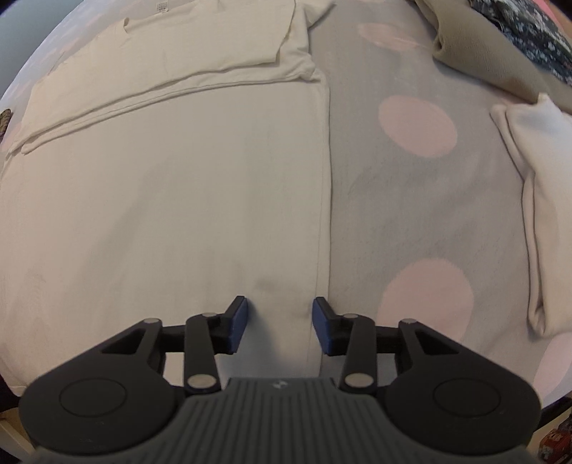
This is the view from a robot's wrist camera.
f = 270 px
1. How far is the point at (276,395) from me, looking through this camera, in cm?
5.2
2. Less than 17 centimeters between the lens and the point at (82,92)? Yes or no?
No
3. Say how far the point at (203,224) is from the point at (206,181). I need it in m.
0.035
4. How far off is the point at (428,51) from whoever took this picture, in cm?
22.0
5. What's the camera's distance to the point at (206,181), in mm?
194
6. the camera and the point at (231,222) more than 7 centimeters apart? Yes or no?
Yes
